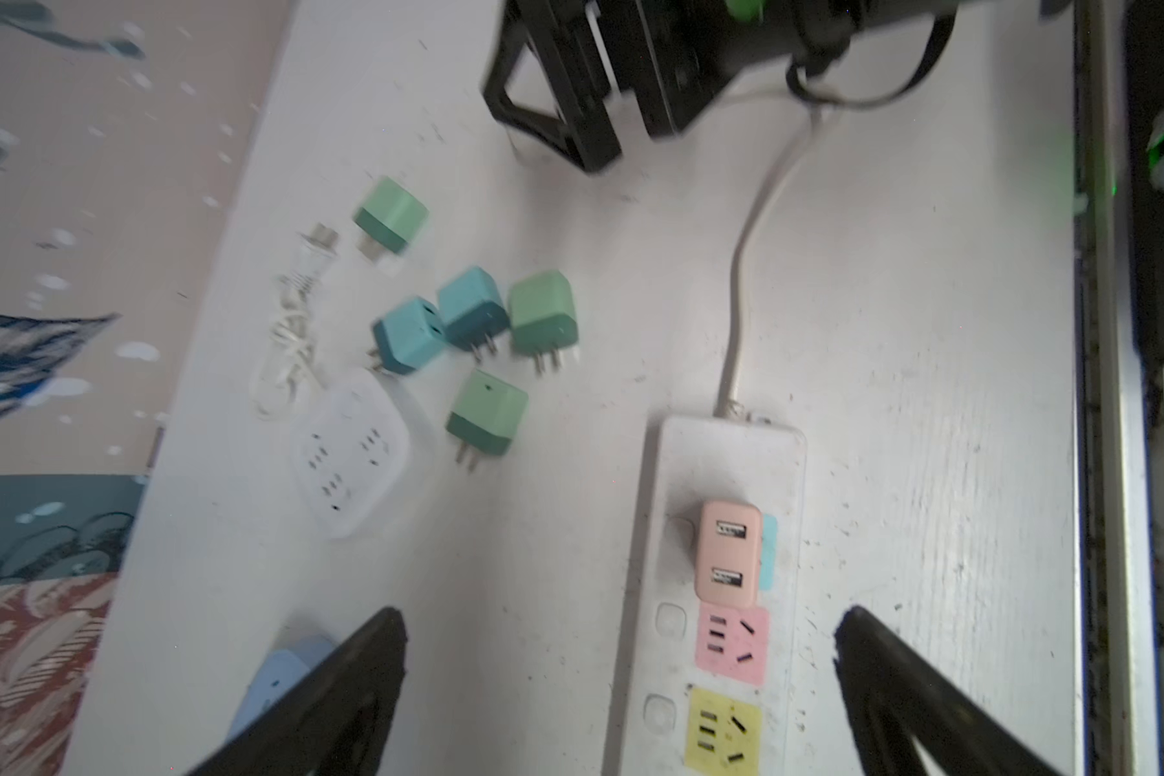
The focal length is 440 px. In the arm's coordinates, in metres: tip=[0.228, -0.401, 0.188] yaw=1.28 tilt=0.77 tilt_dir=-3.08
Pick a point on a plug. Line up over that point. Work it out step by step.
Plug: at (731, 524)
Going straight down, the gripper lands at: (689, 563)
Gap right in the picture ≈ 0.018 m
Gap up in the picture ≈ 0.015 m
Picture right, in the arm's axes = (cos(yaw), sin(yaw)) = (cos(1.28), sin(1.28)) = (0.287, 0.958)
Picture up, in the arm's axes = (-sin(yaw), cos(yaw)) = (-0.958, 0.287)
Move = gap right * picture right + gap up * picture up = 0.018 * (0.287, 0.958) + 0.015 * (-0.958, 0.287) = (-0.009, 0.022) m
New position = tip + move = (0.228, -0.401) + (-0.009, 0.022) = (0.219, -0.379) m
Length of the move = sqrt((-0.009)^2 + 0.022^2) = 0.024 m
Already lined up (within 0.02 m)? 0.024 >= 0.02, so no
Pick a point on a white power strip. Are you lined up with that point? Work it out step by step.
White power strip: at (364, 440)
Going straight down, the gripper lands at: (689, 563)
Gap right in the picture ≈ -0.237 m
Gap up in the picture ≈ 0.064 m
Picture right, in the arm's axes = (cos(yaw), sin(yaw)) = (cos(1.28), sin(1.28)) = (0.287, 0.958)
Picture up, in the arm's axes = (-sin(yaw), cos(yaw)) = (-0.958, 0.287)
Move = gap right * picture right + gap up * picture up = -0.237 * (0.287, 0.958) + 0.064 * (-0.958, 0.287) = (-0.129, -0.209) m
New position = tip + move = (0.228, -0.401) + (-0.129, -0.209) = (0.099, -0.610) m
Length of the move = sqrt((-0.129)^2 + (-0.209)^2) = 0.246 m
Lined up (within 0.02 m)? 0.246 >= 0.02, so no
